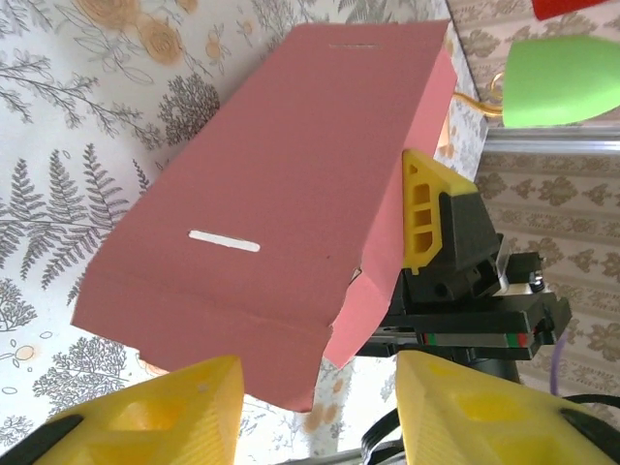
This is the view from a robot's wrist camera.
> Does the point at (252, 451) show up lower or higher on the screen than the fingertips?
lower
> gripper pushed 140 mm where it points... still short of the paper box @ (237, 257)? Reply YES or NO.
NO
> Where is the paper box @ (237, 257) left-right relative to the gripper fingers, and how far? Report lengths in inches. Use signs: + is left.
1.3
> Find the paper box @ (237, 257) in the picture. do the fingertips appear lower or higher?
lower
